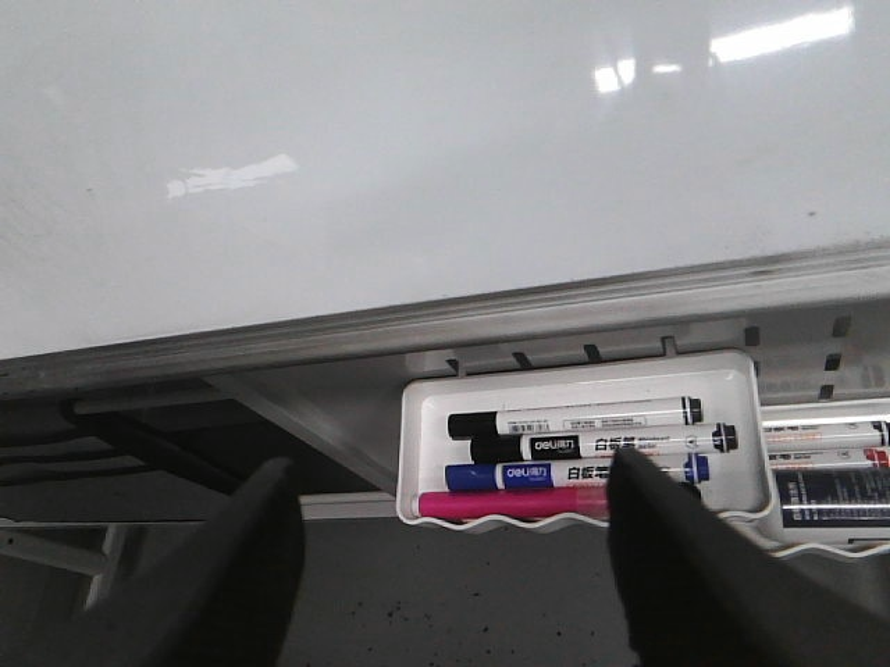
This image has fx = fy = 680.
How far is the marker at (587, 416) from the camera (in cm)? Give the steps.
True span ≈ 14.4 cm
Endpoints: (448, 425), (702, 409)
Apparent span = √((702 − 448)² + (425 − 409)²) = 255 px
Distance = focal length × true span ÷ apparent span = 680 × 14.4 ÷ 255 = 38.4 cm
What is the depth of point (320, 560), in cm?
119.4
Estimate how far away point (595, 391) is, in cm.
38.4
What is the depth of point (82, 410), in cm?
49.4
